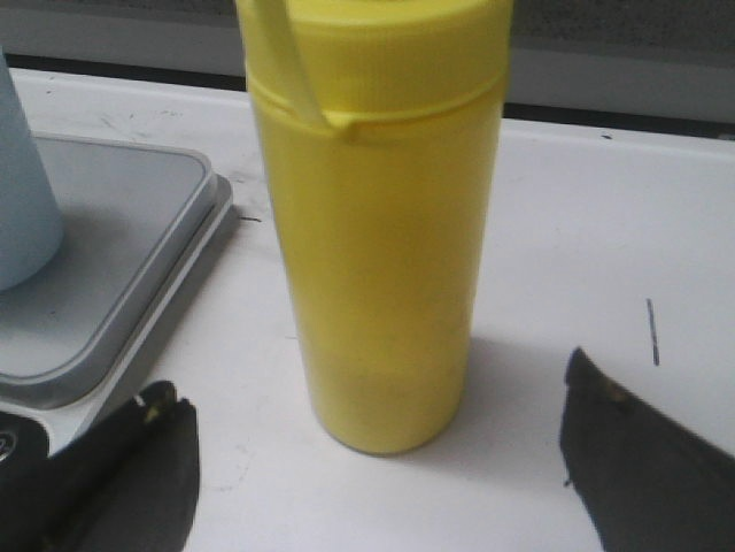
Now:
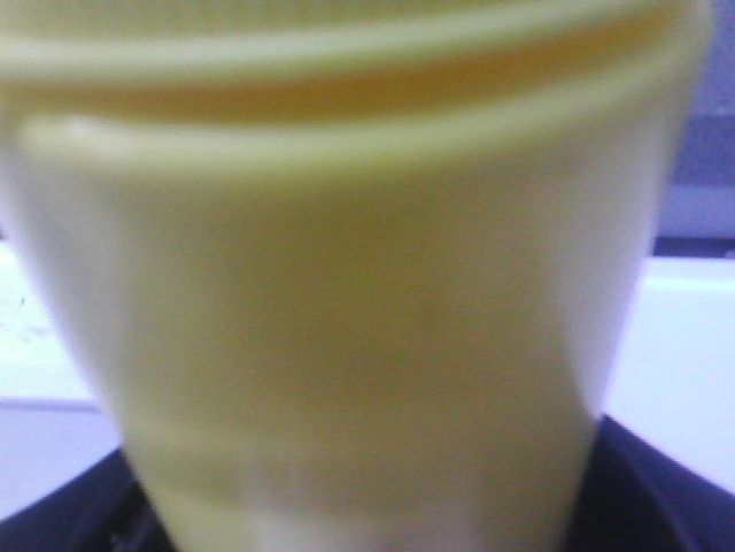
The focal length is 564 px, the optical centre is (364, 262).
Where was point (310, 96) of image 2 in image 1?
out of view
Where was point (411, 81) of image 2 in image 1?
out of view
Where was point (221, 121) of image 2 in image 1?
out of view
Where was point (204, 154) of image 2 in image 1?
out of view
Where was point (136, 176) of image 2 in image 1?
out of view
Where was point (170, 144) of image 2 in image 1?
out of view
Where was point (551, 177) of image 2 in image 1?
out of view
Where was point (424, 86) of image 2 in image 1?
out of view
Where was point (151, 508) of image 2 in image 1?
on the gripper
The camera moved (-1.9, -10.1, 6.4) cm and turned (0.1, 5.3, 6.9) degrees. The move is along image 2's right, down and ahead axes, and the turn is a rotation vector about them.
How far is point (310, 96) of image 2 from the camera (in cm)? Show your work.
Match in image 1: out of view, so can't triangulate
Depth ≈ 11.5 cm
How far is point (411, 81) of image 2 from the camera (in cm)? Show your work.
Match in image 1: out of view, so can't triangulate
Depth ≈ 11.7 cm
